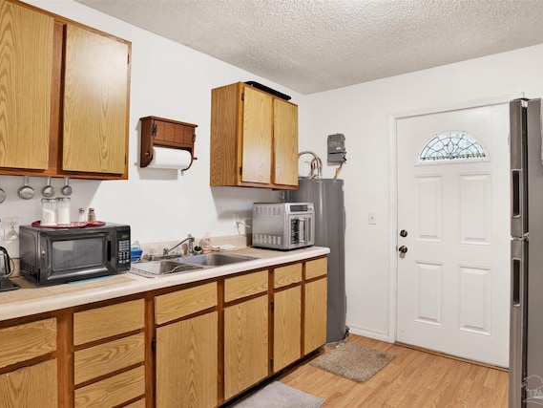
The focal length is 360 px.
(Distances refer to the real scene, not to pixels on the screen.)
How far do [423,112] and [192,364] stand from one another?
2769mm

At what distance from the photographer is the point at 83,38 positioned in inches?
73.9

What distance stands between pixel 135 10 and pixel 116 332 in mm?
1886

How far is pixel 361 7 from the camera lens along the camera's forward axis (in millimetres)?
2160

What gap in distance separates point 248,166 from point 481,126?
6.34 feet

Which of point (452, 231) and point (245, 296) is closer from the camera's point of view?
point (245, 296)

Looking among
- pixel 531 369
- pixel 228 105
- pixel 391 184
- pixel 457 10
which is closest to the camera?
pixel 531 369

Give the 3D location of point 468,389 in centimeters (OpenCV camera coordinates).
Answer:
(138, 130, 253)

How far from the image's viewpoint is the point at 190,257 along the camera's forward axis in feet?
8.39

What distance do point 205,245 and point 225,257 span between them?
233 millimetres

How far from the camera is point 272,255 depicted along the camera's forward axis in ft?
8.76

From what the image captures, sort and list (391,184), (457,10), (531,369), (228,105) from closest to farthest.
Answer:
(531,369), (457,10), (228,105), (391,184)

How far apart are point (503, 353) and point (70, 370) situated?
3022 millimetres

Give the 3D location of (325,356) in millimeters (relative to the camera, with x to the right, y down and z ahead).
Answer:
(458, 1288, 3021)

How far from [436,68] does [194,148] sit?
2220mm

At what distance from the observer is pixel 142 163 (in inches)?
95.2

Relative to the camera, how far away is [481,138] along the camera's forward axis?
2936mm

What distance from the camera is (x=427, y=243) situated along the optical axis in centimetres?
322

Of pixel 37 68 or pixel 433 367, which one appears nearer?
pixel 37 68

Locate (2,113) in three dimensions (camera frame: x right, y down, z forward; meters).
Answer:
(-1.21, -0.41, 1.60)

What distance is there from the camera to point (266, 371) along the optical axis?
8.16 feet

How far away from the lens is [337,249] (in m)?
3.30
